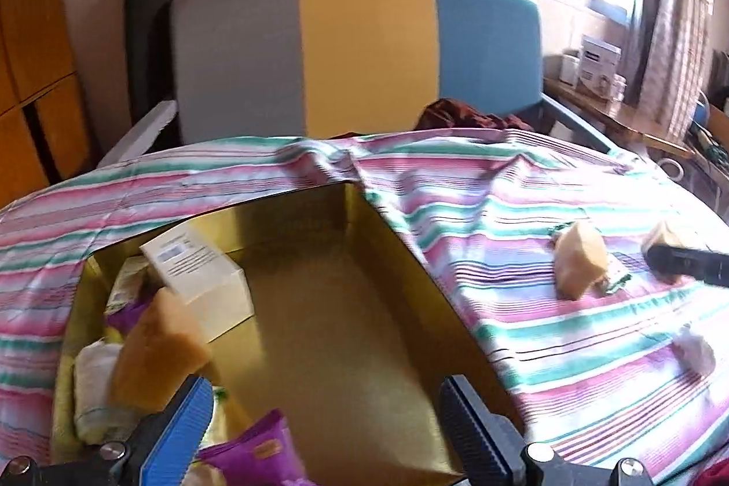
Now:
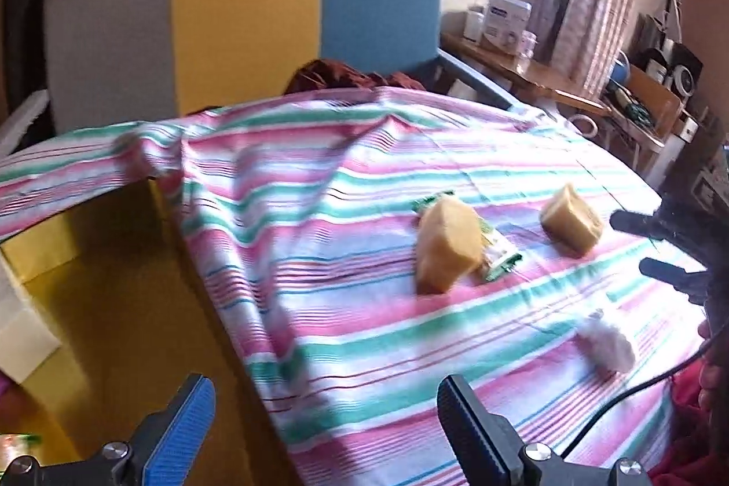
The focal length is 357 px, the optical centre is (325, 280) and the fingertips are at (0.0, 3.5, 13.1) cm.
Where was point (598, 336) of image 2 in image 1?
[688, 345]
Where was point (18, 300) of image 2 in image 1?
[226, 266]
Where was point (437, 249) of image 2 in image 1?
[576, 261]
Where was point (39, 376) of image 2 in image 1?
[227, 338]
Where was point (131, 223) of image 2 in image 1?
[315, 221]
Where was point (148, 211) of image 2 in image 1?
[336, 212]
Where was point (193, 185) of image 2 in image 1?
[374, 195]
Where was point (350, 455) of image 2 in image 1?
[527, 407]
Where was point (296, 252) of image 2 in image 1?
[469, 257]
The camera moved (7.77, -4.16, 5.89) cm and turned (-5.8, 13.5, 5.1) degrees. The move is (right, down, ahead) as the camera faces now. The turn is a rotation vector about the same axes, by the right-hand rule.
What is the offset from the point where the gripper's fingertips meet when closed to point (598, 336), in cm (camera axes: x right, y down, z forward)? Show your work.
Match in image 1: (688, 345)
Lens distortion: large, but it has little effect on this depth
Without the rotation = (688, 345) rotated by (5.8, -13.5, -5.1) degrees = (548, 277)
Parallax in y = 277 - 336 = -59 px
Pixels from centre = 277 - 280 = -3 px
Depth = (focal length * move down - pixels from centre * move ahead) / parallax = (357 * (-4.16) - (-3) * 5.89) / (-59) = (-1485.12 - (-17.67)) / (-59) = -1467.45 / (-59) = 24.9 cm
Right of the camera ≈ 24.6 cm
Down from the camera ≈ 5.0 cm
Offset = (right, down, depth) - fingertips = (24.6, 5.0, 24.9) - (0.0, 3.5, 13.1) = (24.6, 1.5, 11.8) cm
Between the fingers? no
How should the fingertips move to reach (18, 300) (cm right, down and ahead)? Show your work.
Match in image 1: (226, 266)
Lens distortion: too large to triangulate
Estimated depth ≈ 17.8 cm
Right of the camera ≈ -21.2 cm
Down from the camera ≈ 1.4 cm
Offset = (right, down, depth) - fingertips = (-21.2, 1.4, 17.8) - (0.0, 3.5, 13.1) = (-21.2, -2.1, 4.7) cm
Between the fingers? no
